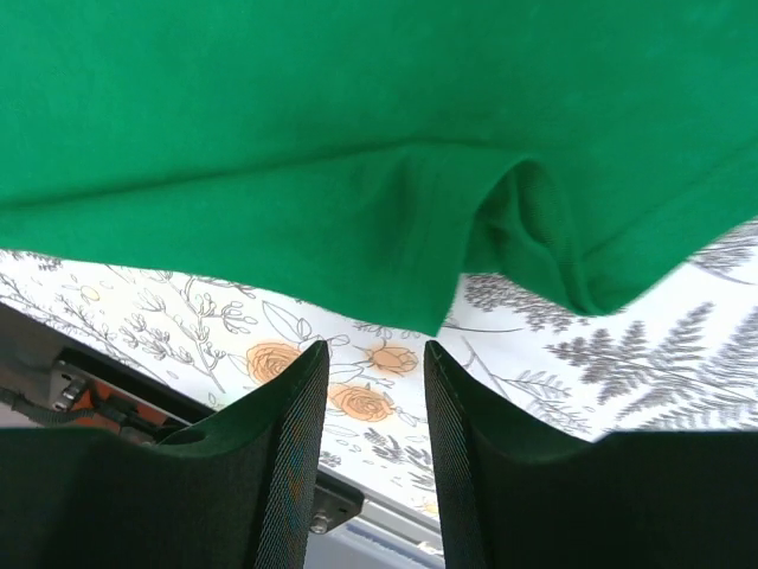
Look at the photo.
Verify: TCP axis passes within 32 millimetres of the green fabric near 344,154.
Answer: no
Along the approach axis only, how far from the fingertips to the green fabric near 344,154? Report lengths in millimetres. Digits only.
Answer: 36
